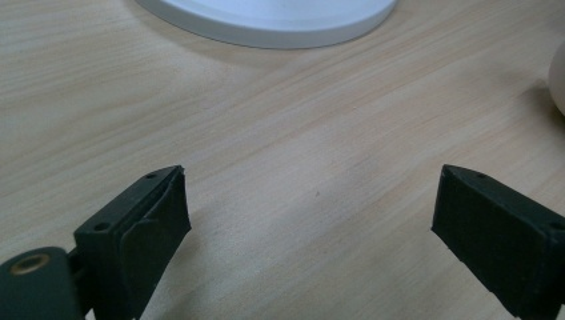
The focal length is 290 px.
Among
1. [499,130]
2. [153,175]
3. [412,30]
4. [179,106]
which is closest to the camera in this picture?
[153,175]

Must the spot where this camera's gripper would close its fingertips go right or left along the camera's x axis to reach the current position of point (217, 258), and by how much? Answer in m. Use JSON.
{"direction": "left", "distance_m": 0.034}

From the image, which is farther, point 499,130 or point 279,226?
point 499,130

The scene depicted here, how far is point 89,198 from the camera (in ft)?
0.36

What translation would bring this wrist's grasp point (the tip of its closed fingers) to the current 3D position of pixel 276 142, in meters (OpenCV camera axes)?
(-0.013, -0.015, 0.021)

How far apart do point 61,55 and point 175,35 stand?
0.181ft

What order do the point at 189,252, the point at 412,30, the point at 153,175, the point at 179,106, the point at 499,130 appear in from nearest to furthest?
1. the point at 153,175
2. the point at 189,252
3. the point at 179,106
4. the point at 499,130
5. the point at 412,30

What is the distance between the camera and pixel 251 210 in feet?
0.38

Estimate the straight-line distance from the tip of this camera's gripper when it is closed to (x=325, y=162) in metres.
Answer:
0.02

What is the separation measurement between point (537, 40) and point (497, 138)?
0.366 ft

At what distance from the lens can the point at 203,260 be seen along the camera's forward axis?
0.10m

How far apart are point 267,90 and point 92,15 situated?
0.10 metres

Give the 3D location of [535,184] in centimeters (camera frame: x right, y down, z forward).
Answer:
(12.7, 1.3, 14.3)

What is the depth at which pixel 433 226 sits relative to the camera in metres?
0.10

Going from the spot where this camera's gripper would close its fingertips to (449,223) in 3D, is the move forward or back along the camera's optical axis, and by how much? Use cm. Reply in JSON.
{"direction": "back", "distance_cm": 2.6}

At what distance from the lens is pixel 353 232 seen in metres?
0.12

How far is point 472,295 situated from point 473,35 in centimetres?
17.3

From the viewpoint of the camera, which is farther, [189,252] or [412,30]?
[412,30]

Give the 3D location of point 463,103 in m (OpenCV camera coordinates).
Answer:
(0.104, -0.032, 0.164)

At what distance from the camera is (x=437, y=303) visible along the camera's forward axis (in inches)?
4.31

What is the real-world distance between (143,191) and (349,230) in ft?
0.26

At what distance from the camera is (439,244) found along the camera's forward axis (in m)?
0.12

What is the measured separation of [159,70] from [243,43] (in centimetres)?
4.7

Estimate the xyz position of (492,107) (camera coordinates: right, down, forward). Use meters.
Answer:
(0.122, -0.030, 0.165)

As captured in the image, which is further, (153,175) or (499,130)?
(499,130)

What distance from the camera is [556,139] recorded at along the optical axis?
0.16 m

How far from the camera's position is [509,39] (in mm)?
202
